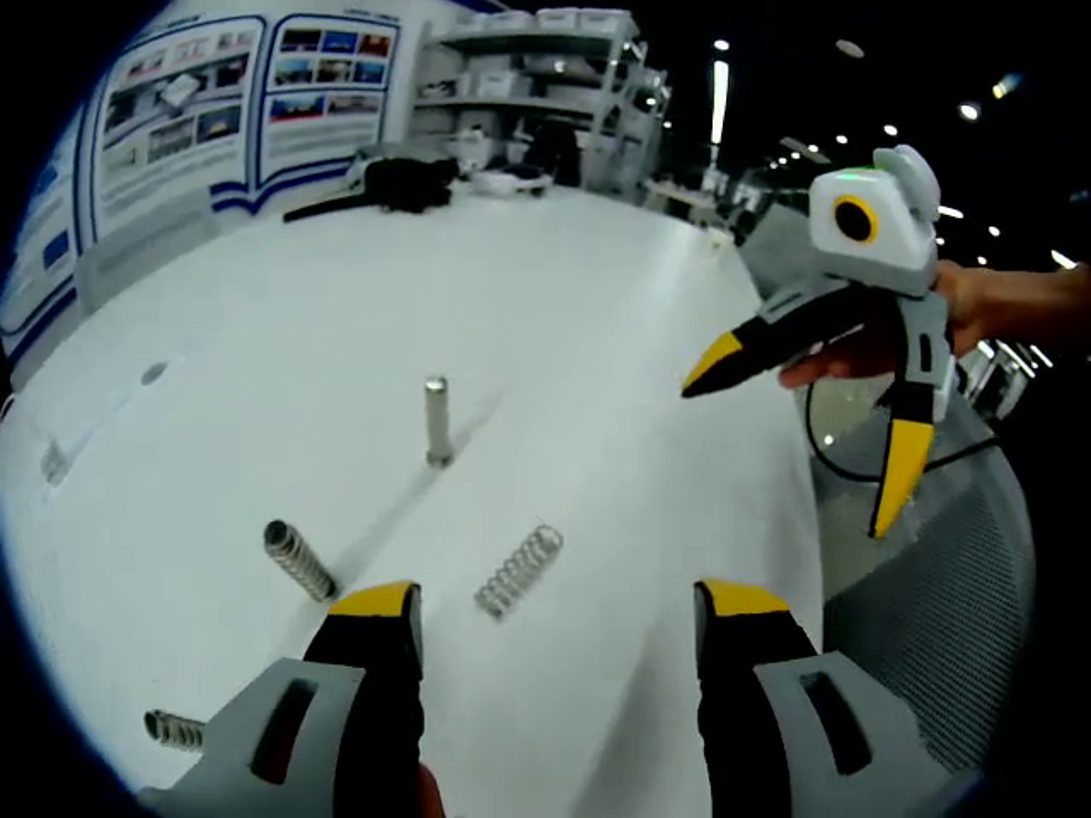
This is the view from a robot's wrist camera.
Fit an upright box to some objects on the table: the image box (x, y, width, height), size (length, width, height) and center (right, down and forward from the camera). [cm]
silver metal cylinder: [264, 520, 74, 82], [1.4, 1.1, 5.6], [-9.8, 6.5, 11.4] cm
silver metal cylinder: [424, 377, 29, 92], [1.3, 0.9, 5.7], [-5.7, 1.0, 18.6] cm

